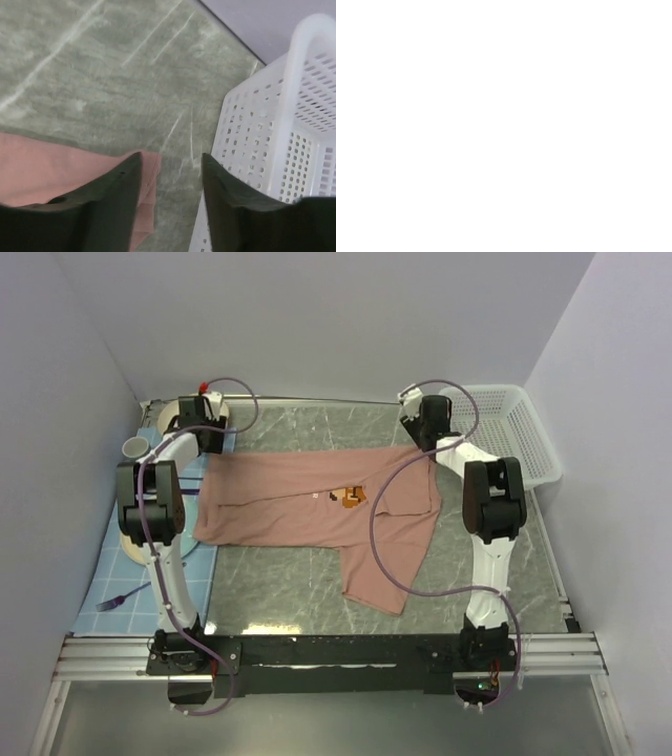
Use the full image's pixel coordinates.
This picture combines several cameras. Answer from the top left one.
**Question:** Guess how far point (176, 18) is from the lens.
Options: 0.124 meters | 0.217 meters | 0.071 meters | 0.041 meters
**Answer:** 0.217 meters

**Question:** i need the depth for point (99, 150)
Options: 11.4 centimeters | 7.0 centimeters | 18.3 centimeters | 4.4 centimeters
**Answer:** 18.3 centimeters

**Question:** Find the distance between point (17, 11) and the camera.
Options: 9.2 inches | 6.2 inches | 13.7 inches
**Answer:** 6.2 inches

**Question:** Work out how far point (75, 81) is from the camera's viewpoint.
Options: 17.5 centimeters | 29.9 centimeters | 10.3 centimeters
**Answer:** 17.5 centimeters

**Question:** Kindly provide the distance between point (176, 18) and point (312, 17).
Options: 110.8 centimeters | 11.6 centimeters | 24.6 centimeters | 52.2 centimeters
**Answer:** 11.6 centimeters

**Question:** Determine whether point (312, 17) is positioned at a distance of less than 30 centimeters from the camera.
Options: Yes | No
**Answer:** Yes

